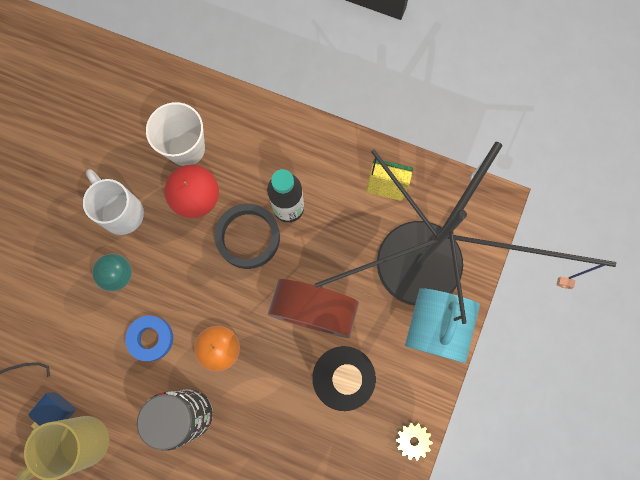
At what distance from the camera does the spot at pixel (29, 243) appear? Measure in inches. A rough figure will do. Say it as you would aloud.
Thirty-eight inches
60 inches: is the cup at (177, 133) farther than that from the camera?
No
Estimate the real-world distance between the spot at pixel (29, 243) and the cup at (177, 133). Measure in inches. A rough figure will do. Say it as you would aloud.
Eleven inches
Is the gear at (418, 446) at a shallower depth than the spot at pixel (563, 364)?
Yes
